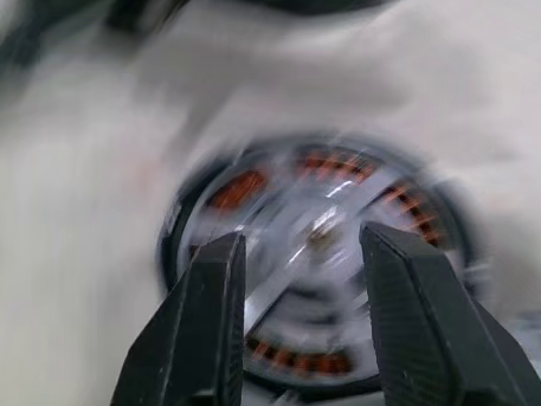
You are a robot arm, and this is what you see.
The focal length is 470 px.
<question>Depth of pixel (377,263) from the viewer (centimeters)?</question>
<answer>It's about 8.8 centimeters away.</answer>
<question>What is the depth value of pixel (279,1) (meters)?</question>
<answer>Maybe 0.118 meters.</answer>
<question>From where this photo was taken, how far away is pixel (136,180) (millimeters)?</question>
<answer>179 millimeters or so.</answer>
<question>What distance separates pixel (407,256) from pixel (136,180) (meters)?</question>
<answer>It comes to 0.128 meters.</answer>
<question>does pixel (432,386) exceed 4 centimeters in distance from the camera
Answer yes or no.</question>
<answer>Yes.</answer>
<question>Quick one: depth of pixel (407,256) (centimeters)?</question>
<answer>The depth is 7.6 centimeters.</answer>
